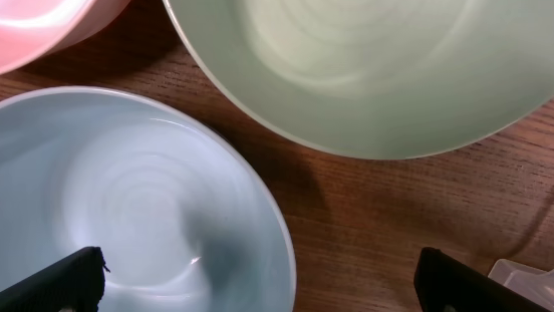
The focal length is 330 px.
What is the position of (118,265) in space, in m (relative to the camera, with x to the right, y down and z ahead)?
(-0.076, 0.052, 0.153)

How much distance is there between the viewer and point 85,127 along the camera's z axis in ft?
0.418

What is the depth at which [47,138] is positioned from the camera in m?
0.119

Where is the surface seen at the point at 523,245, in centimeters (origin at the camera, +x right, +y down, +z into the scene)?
(11.1, 4.0, 15.2)

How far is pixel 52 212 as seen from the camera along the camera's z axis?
0.139 m

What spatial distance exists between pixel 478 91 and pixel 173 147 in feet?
0.368

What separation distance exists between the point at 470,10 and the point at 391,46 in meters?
0.029

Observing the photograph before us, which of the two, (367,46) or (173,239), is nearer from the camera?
(367,46)

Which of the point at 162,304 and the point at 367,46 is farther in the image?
the point at 162,304

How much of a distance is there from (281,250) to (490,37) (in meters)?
0.098

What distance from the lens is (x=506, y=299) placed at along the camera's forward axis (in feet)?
0.219

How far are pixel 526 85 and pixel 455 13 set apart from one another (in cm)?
4.7

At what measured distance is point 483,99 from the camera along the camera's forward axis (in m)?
0.097

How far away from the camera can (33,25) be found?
0.122 meters

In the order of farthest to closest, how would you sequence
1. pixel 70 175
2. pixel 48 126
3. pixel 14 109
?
pixel 70 175 → pixel 48 126 → pixel 14 109

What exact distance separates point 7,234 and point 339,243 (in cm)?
13.8

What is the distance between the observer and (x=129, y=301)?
0.154 m

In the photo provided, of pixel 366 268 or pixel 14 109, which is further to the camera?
pixel 366 268

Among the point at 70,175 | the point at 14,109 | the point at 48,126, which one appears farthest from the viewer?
the point at 70,175

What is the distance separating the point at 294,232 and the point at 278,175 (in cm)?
2.9

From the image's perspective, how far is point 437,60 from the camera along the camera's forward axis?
0.405 feet

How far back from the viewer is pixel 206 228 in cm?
14.7

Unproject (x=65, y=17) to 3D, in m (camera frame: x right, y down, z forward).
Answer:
(-0.083, -0.054, 0.121)
